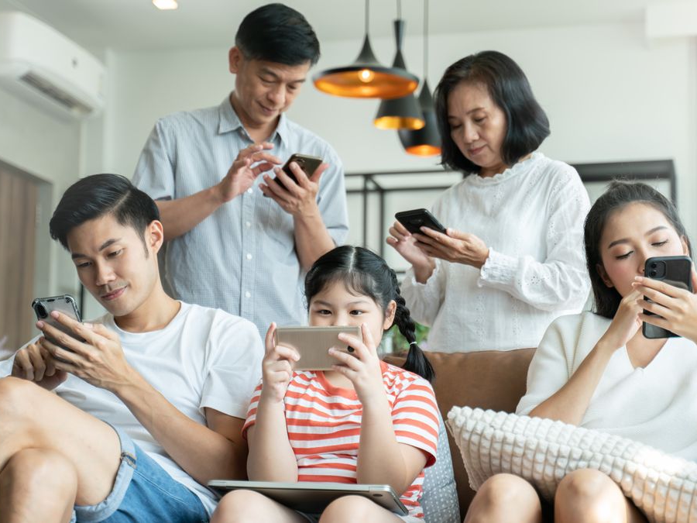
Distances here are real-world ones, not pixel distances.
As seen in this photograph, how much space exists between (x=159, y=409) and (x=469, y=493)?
26.9 inches

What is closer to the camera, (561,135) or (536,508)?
(536,508)

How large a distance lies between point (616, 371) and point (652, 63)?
4.05m

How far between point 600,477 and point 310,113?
187 inches

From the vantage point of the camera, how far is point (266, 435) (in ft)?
5.46

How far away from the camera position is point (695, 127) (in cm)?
536

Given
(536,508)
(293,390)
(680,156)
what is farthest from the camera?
(680,156)

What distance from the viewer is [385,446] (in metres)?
1.61

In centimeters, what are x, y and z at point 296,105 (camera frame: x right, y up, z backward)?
(-32, 97, -597)

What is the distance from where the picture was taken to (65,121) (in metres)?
5.89

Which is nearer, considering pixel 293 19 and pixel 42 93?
pixel 293 19

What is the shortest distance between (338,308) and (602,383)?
0.53 meters

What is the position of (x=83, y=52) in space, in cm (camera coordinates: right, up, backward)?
(-151, 119, -550)

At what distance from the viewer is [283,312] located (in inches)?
98.6

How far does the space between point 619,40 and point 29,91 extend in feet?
10.9

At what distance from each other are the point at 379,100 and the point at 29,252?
2274mm

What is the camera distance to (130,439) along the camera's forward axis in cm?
164

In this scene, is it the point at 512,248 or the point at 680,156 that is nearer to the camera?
the point at 512,248

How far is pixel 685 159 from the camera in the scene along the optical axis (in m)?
5.36

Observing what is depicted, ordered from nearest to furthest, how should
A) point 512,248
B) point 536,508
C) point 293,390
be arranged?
point 536,508
point 293,390
point 512,248

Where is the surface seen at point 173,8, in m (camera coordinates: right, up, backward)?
(-0.99, 1.43, -5.45)

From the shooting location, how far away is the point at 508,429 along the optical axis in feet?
4.94

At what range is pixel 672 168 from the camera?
5.05 m
